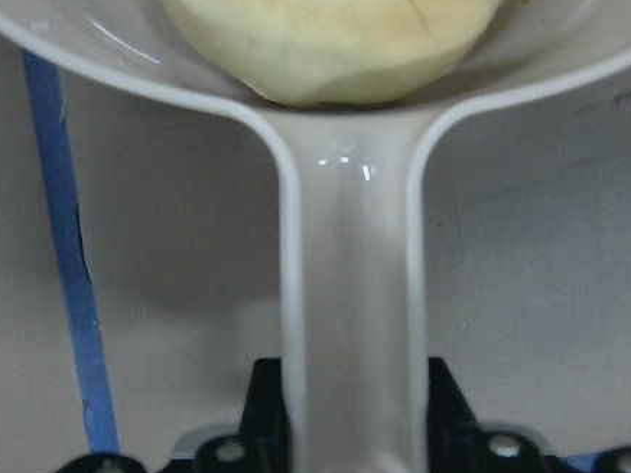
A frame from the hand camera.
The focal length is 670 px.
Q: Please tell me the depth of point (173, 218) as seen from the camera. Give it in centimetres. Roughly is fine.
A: approximately 22 centimetres
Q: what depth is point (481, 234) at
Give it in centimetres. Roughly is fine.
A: approximately 24 centimetres
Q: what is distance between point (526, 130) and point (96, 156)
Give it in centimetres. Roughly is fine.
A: approximately 15 centimetres
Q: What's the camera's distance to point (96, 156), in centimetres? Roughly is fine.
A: approximately 22 centimetres
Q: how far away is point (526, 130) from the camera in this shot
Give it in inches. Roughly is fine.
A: approximately 9 inches
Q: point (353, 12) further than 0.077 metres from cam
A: yes
